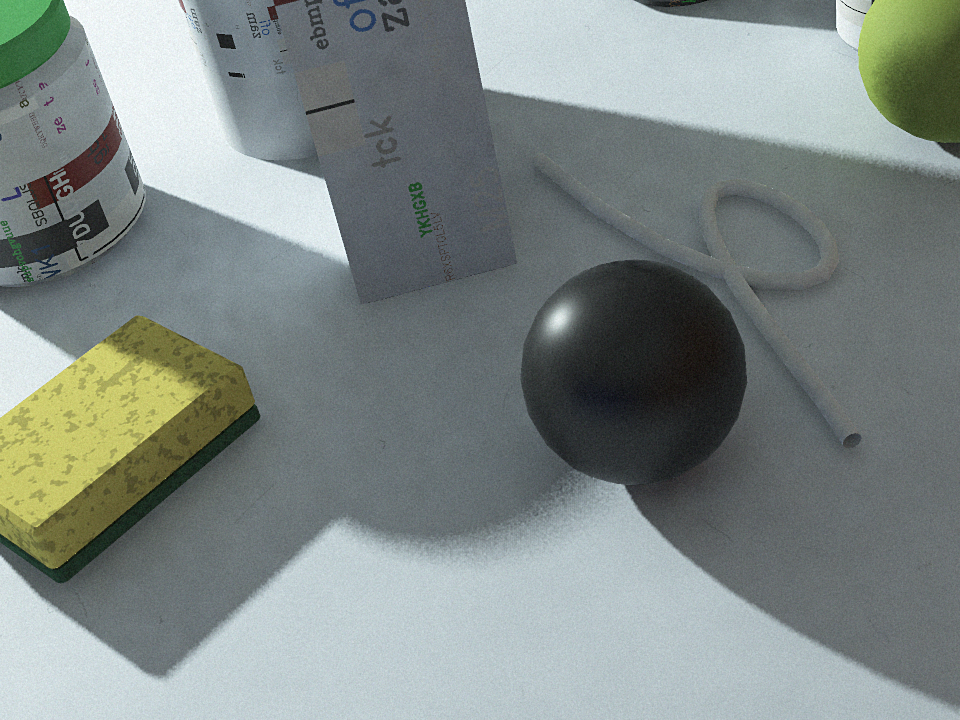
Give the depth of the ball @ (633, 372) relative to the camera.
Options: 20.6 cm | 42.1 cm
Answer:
42.1 cm
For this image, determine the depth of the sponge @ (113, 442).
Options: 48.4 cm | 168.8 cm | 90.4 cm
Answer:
48.4 cm
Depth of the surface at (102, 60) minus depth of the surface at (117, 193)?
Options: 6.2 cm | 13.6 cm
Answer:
13.6 cm
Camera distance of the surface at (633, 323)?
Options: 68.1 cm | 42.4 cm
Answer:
42.4 cm
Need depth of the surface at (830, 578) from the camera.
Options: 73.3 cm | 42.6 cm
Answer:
42.6 cm
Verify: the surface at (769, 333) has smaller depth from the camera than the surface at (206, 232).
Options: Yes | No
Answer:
Yes
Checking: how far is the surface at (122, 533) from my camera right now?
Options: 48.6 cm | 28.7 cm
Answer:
48.6 cm
